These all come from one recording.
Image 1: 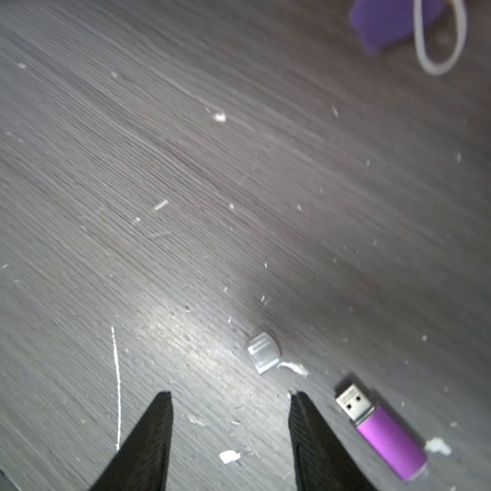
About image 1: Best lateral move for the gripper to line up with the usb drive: right.
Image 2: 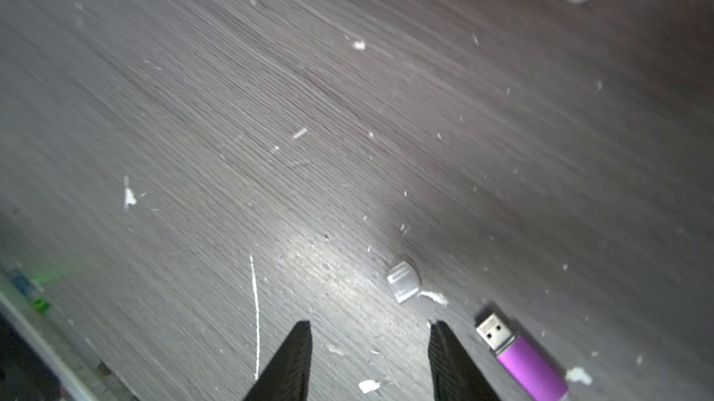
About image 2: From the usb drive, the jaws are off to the left as seen in the photo.
